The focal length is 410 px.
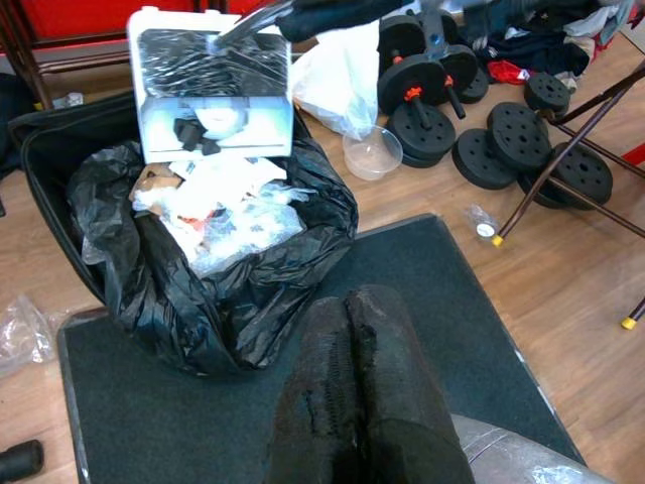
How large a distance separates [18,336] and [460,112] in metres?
1.193

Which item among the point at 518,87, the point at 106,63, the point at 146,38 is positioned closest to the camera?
the point at 146,38

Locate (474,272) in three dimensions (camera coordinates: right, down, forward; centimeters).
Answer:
(37.8, 8.4, 107.7)

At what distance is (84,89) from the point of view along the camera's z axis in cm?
97.9

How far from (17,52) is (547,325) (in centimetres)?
132.6

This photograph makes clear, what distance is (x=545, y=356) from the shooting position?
102.0cm

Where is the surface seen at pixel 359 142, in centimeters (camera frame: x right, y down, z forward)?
(8.1, -28.1, 116.5)

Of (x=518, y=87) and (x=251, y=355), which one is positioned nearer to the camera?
(x=251, y=355)

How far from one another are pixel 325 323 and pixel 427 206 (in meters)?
1.099

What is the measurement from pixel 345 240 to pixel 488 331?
46.6cm

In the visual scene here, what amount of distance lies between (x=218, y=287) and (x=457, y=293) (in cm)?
60.6

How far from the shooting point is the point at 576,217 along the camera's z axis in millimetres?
1265

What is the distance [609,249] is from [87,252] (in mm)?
1362

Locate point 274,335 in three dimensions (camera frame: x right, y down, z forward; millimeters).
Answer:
(-109, 183, 791)

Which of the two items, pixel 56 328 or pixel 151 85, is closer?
pixel 151 85

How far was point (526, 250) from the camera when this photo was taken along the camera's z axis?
115.6 cm

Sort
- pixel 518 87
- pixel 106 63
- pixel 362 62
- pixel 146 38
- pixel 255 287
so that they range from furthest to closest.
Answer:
pixel 518 87
pixel 362 62
pixel 106 63
pixel 255 287
pixel 146 38

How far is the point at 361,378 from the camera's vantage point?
0.068m

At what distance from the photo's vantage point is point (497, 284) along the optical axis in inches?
42.55

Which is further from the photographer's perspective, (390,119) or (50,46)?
(390,119)

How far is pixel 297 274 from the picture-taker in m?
0.771

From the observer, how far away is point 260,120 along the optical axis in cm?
75.7

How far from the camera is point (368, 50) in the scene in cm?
103.5
